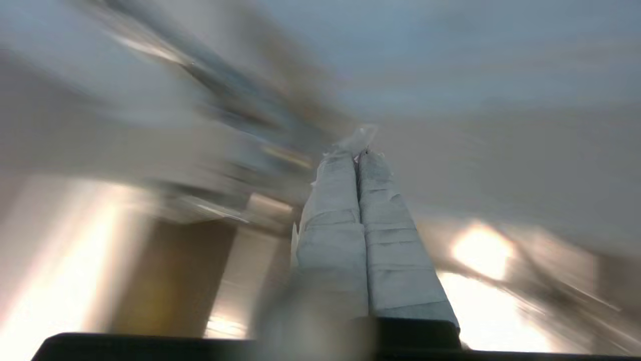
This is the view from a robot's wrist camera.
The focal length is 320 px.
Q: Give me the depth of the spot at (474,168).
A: 23.6cm
